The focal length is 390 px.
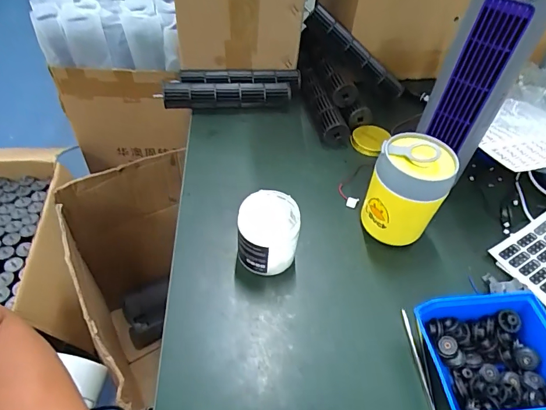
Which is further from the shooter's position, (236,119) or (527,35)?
(236,119)

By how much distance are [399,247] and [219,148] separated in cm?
33.1

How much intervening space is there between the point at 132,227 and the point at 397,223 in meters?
0.825

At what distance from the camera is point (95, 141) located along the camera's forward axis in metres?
1.421

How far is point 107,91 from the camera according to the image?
1.245 metres

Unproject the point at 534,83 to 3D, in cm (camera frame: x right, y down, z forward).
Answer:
(51.9, -24.1, 76.9)

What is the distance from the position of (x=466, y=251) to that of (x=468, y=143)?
150mm

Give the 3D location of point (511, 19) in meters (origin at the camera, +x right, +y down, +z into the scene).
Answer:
(0.260, -0.202, 0.421)

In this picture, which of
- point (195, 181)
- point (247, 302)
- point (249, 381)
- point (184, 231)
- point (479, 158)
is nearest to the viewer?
point (249, 381)

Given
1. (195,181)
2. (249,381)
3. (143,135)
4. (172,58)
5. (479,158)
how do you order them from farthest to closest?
(143,135) > (172,58) > (479,158) > (195,181) > (249,381)

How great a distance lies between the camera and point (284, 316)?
0.455 m

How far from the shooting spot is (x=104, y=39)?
121.3cm

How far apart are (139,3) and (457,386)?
1290 mm

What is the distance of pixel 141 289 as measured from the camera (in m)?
1.200

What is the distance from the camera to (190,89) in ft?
2.306

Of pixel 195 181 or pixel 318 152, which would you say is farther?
pixel 318 152

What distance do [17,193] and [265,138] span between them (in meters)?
0.967

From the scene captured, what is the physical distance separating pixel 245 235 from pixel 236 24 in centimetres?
49.2

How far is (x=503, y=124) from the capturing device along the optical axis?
626mm

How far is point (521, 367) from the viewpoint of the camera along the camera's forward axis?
1.345ft

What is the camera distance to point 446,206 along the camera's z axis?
57.6cm

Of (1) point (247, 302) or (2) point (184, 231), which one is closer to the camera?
(1) point (247, 302)

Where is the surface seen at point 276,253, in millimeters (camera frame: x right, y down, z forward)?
(4, 59, 469)
